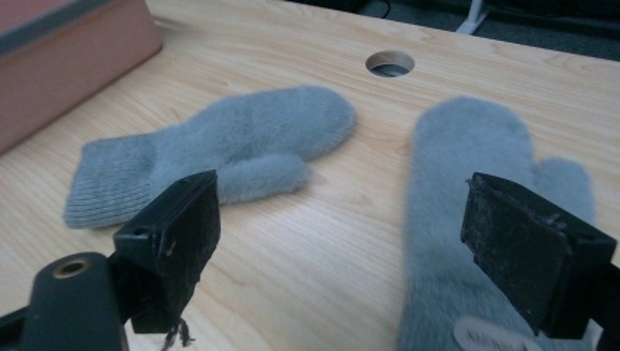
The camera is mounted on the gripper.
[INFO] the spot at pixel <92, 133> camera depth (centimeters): 32
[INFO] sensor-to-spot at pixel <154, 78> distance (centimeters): 37
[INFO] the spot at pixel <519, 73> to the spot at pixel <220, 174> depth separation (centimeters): 7
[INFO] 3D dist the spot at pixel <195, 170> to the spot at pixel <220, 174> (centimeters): 2
